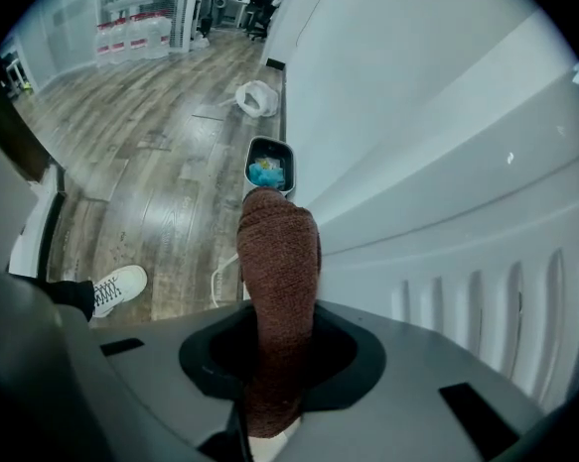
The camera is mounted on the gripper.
Operator: Which one is farther, camera-wise: the brown cloth seen at (x=278, y=259) or the crumpled white bag seen at (x=257, y=97)?
Robot: The crumpled white bag
Operator: Taking depth into account, what's the distance between the brown cloth seen at (x=278, y=259) and the crumpled white bag seen at (x=257, y=97)?
Robot: Around 119.3 cm
Operator: For this image, is the camera closer to point (x=241, y=145) or not, when compared with point (x=203, y=232)?
Robot: No
Operator: Which one's nearer, point (x=312, y=171) or point (x=179, y=177)?
Robot: Point (x=312, y=171)
Operator: distance from point (x=155, y=246) to point (x=282, y=184)?
Robot: Around 51.2 cm
